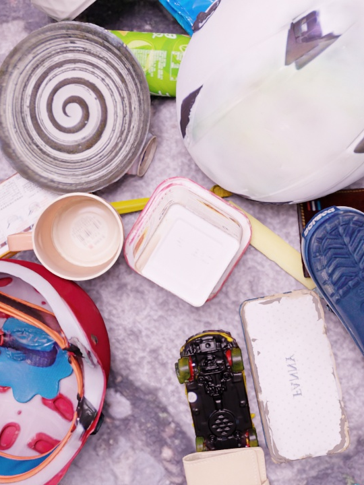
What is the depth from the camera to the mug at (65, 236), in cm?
62.3
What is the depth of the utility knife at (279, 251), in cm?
68.4
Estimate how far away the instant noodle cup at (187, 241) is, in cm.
62.4
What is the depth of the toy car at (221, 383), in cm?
65.4
